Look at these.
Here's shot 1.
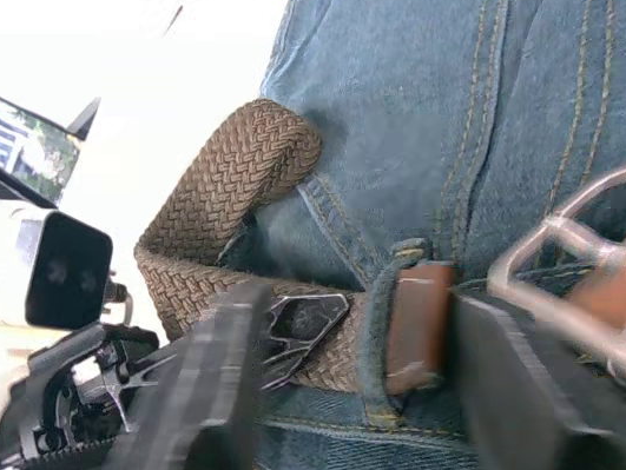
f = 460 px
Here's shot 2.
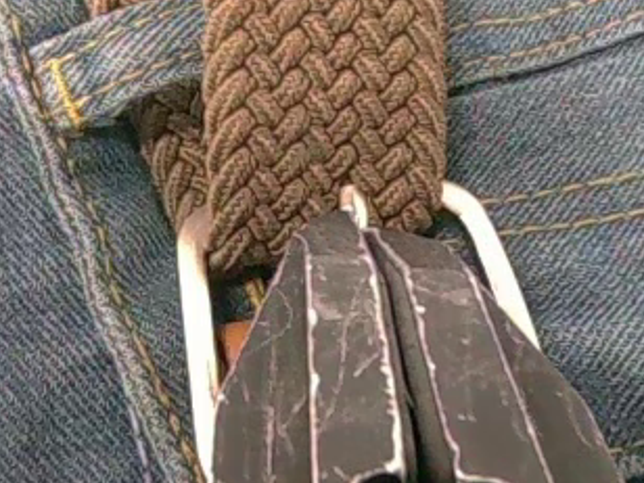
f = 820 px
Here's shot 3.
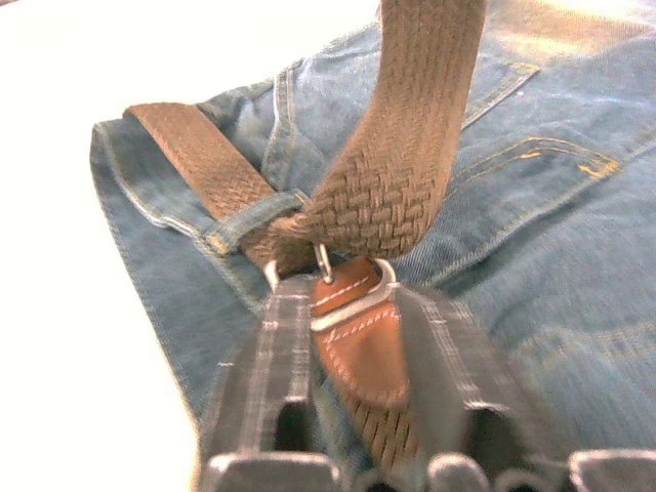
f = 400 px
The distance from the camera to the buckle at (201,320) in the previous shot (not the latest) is 9.4 cm.
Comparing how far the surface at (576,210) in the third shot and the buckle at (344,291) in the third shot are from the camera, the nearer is the buckle at (344,291) in the third shot.
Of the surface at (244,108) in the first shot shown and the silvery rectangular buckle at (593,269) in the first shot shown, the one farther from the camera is the surface at (244,108) in the first shot shown.
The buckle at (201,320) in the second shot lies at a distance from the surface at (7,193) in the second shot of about 3.2 cm.
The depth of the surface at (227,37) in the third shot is 35.8 cm.
